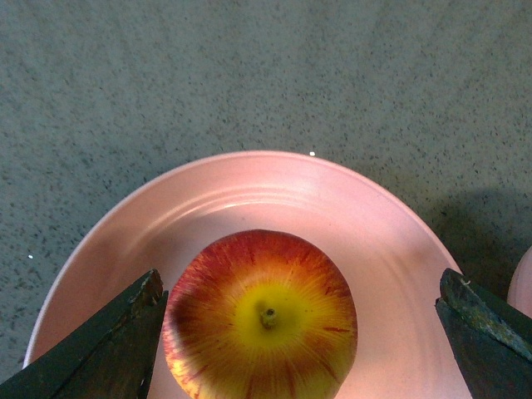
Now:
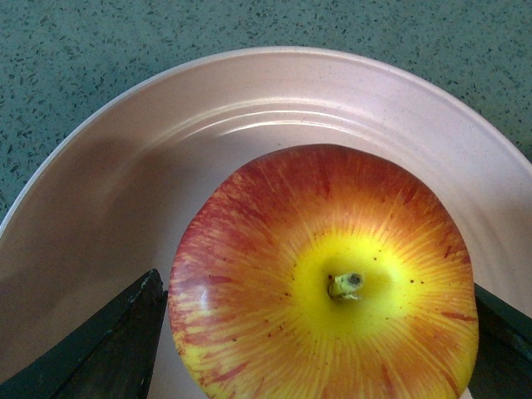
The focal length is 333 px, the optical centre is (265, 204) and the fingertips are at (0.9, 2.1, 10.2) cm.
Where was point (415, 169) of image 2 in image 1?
[347, 227]
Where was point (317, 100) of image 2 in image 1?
[269, 184]
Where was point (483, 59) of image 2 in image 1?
[396, 137]
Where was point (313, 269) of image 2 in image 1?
[248, 308]
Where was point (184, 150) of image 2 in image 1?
[173, 230]
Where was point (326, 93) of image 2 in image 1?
[274, 179]
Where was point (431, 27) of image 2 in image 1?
[355, 117]
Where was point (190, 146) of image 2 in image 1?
[178, 226]
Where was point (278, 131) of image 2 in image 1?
[242, 209]
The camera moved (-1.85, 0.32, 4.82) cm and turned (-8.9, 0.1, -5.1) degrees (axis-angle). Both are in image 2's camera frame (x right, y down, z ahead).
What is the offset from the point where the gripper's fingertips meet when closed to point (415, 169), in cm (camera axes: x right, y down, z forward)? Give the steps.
Match in image 1: (347, 227)
Lens distortion: small
With the camera's turn undone = (347, 227) rotated by (8.9, -0.1, 5.1) degrees = (346, 182)
Parallax in x = 346 - 415 = -69 px
Pixels from centre = 346 - 265 = 81 px
Depth = (focal length · move right - pixels from centre · move ahead) / parallax = (333 · (-1.85) - 81 · 4.82) / (-69) = (-616.05 - 390.42) / (-69) = -1006.47 / (-69) = 14.6 cm
Right of the camera = (x - centre x) · depth / focal length = (415 - 265) · 14.6 / 333 = 6.6 cm
Down from the camera = (y - centre y) · depth / focal length = (169 - 204) · 14.6 / 333 = -1.5 cm
From the fingertips = (right, down, depth) - fingertips = (6.6, -1.5, 14.6) - (0.9, 2.1, 10.2) = (5.7, -3.6, 4.4) cm
Between the fingers? no
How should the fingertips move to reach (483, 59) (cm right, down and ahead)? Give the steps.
Match in image 1: (396, 137)
Lens distortion: small
With the camera's turn undone = (396, 137) rotated by (8.9, -0.1, 5.1) degrees = (409, 94)
Parallax in x = 409 - 483 = -74 px
Pixels from centre = 409 - 265 = 144 px
Depth = (focal length · move right - pixels from centre · move ahead) / parallax = (333 · (-1.85) - 144 · 4.82) / (-74) = (-616.05 - 694.08) / (-74) = -1310.13 / (-74) = 17.7 cm
Right of the camera = (x - centre x) · depth / focal length = (483 - 265) · 17.7 / 333 = 11.6 cm
Down from the camera = (y - centre y) · depth / focal length = (59 - 204) · 17.7 / 333 = -7.7 cm
From the fingertips = (right, down, depth) - fingertips = (11.6, -7.7, 17.7) - (0.9, 2.1, 10.2) = (10.7, -9.8, 7.5) cm
Between the fingers? no
